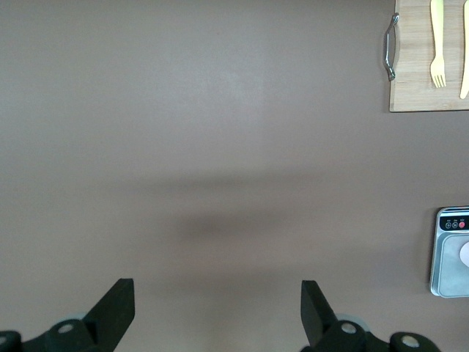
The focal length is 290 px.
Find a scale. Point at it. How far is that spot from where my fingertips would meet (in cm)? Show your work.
Where the fingertips would meet: pixel (218, 286), depth ~ 16.4 cm
Scale: pixel (450, 265), depth ~ 59.6 cm
Forward = object depth - fingertip depth = 59.6 - 16.4 = 43.2 cm
Right of the fingertips ~ 46.3 cm
Down from the fingertips ~ 12.1 cm
Distance = sqrt(forward**2 + right**2 + down**2) = sqrt(43.2**2 + 46.3**2 + 12.1**2) = 64.5 cm
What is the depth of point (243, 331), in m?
0.64
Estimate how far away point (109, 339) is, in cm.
12.4
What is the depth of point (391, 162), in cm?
58.0
